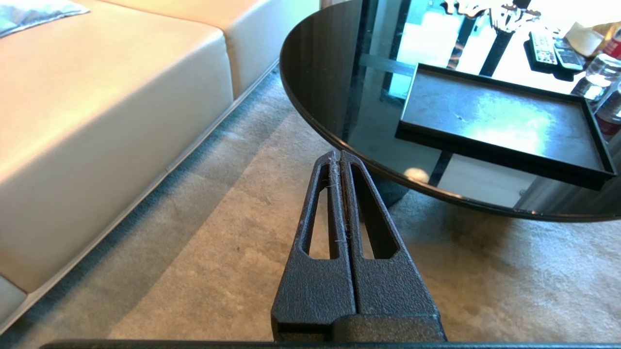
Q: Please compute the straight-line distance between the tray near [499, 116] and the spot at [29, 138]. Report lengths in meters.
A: 0.88 m
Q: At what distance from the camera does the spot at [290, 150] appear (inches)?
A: 46 in
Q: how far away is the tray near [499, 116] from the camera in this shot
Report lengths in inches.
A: 24 in
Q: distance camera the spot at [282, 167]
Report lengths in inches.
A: 44 in
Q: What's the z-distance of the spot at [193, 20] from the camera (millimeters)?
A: 971 mm
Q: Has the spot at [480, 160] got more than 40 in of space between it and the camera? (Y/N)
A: N
